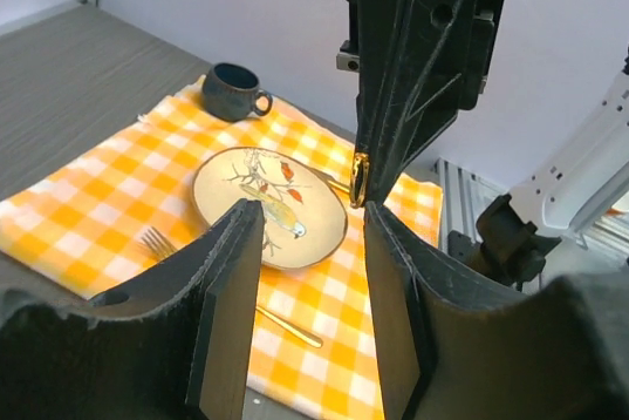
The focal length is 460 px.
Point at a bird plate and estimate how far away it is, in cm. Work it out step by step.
Pixel: (303, 214)
Opposite edges: (206, 160), (334, 249)
Apparent size = √((334 - 206)² + (249 - 160)²) = 156 px
Actual size ≈ 19.4 cm
Distance from the camera = focal length · actual size / apparent size = 460 · 19.4 / 156 = 57.2 cm
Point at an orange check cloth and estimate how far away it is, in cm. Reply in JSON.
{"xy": [72, 227], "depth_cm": 45.0}
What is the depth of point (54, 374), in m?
0.04
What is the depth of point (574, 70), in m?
0.76
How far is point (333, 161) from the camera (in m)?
0.73
